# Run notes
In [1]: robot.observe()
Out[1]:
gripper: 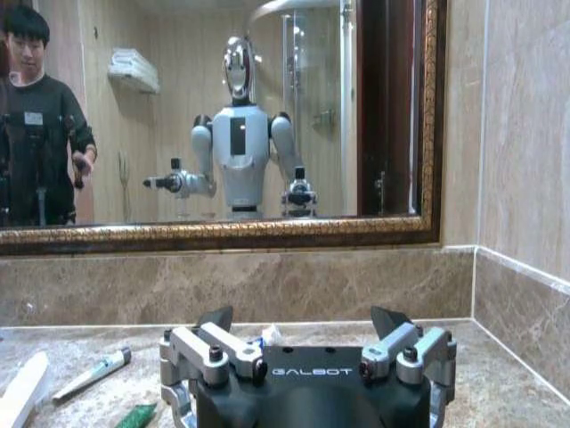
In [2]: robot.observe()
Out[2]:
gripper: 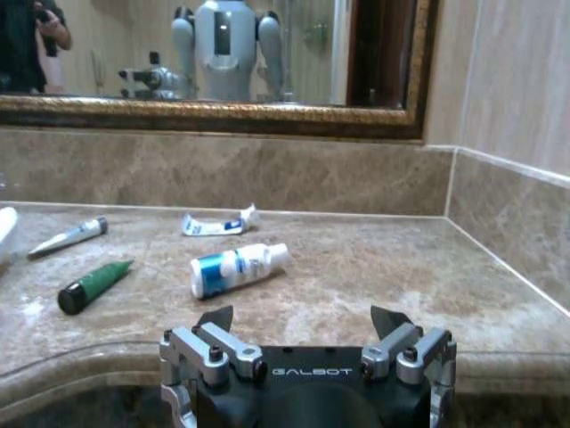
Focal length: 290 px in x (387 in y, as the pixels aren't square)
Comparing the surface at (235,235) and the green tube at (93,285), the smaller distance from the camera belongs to the green tube at (93,285).
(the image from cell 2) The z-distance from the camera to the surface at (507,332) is 35.3 cm.
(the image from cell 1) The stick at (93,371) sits 49.4 cm from the camera.
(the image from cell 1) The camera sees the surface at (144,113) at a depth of 286.2 cm.
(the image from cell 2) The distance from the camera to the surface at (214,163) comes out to 64.4 cm.
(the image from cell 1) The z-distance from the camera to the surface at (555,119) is 45.5 cm.
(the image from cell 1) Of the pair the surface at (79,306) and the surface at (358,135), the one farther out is the surface at (358,135).
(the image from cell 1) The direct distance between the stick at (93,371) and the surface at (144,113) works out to 278.8 cm.
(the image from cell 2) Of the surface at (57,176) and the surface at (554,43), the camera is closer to the surface at (554,43).
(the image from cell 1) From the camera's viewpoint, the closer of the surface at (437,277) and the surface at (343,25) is the surface at (437,277).
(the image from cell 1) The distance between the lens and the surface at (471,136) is 62.5 cm.
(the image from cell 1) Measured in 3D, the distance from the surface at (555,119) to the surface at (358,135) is 131.4 cm.
